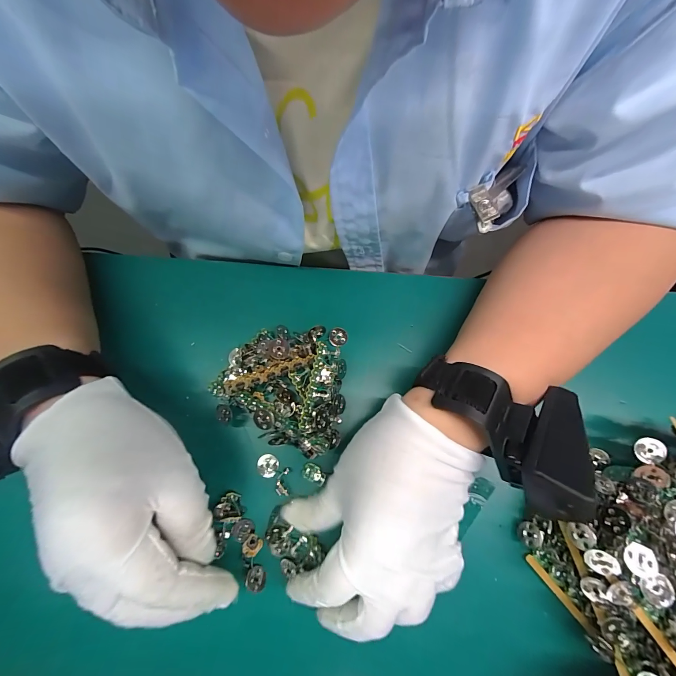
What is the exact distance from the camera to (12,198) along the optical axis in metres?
0.216

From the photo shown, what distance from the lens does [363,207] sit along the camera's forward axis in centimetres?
21.4

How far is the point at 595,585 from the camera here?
190 mm

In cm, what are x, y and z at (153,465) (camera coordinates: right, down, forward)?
(-9.3, 6.4, 16.4)

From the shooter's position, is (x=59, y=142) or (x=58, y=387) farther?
(x=59, y=142)

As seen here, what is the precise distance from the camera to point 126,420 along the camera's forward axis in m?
0.172

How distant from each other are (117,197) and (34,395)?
0.478 feet

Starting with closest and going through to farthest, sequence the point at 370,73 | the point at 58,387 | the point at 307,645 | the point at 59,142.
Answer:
the point at 370,73
the point at 58,387
the point at 59,142
the point at 307,645

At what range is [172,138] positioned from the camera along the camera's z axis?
0.596 feet

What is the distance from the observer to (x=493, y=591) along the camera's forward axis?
0.223 m

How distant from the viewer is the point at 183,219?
0.240 meters

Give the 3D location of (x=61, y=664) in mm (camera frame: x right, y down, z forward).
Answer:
(-178, 210, 209)

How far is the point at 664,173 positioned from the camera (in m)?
0.189

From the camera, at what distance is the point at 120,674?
0.680ft

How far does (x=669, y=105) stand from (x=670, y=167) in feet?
0.130

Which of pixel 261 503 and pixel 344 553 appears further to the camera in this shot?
pixel 261 503

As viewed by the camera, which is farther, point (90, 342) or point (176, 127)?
point (90, 342)

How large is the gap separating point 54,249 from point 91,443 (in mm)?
163

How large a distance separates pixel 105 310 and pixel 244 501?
18.7 cm

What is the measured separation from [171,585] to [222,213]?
0.213 m

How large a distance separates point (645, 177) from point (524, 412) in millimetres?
156

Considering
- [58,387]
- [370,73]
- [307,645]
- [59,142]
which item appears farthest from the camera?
[307,645]

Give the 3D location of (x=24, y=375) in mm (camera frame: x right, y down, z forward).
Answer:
(-161, 19, 167)
